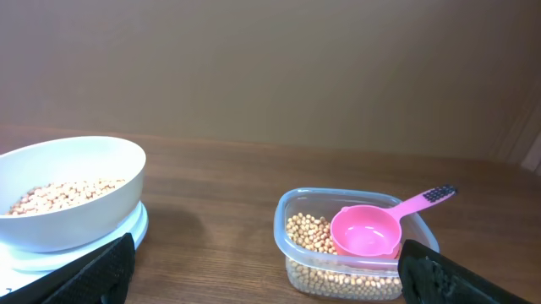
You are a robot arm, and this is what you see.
[INFO] camera-to-point at (260,232) distance (cm): 37.4
[INFO] the point at (42,290) camera depth (cm): 5.9
[INFO] the point at (510,191) depth (cm): 51.5
[INFO] the point at (173,89) z distance from camera (cm): 59.9
[INFO] depth to the point at (500,139) (cm): 61.1
[INFO] the point at (131,147) camera range (cm): 35.9
